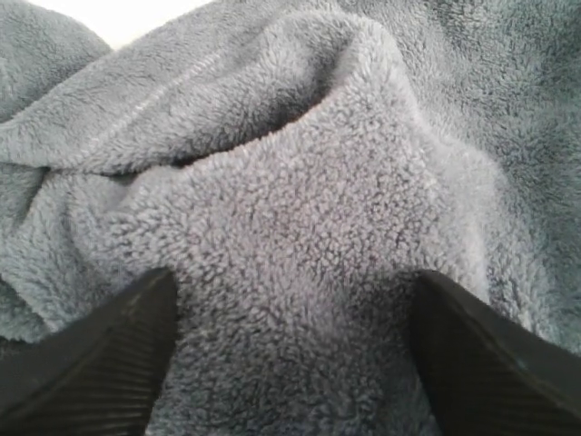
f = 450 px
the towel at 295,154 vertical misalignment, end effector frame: 4.2cm up
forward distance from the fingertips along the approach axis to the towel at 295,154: 2.0cm
